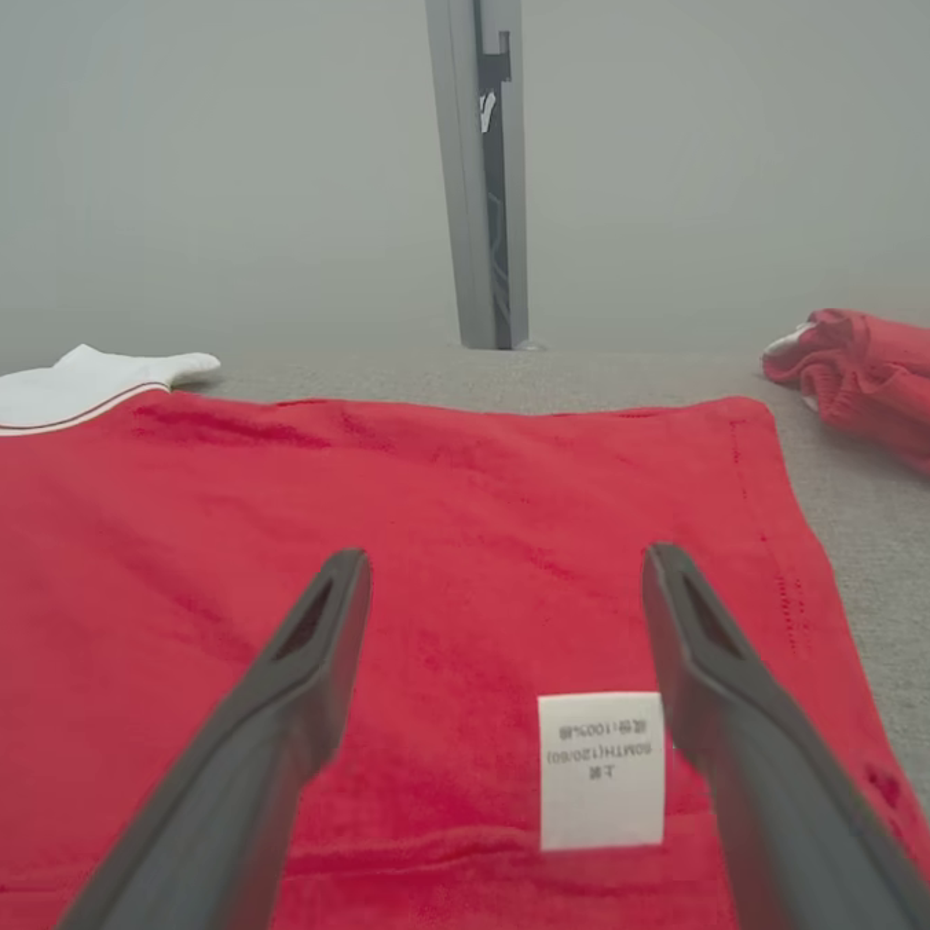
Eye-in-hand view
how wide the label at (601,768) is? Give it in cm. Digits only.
2.6
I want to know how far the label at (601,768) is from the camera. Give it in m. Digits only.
0.142
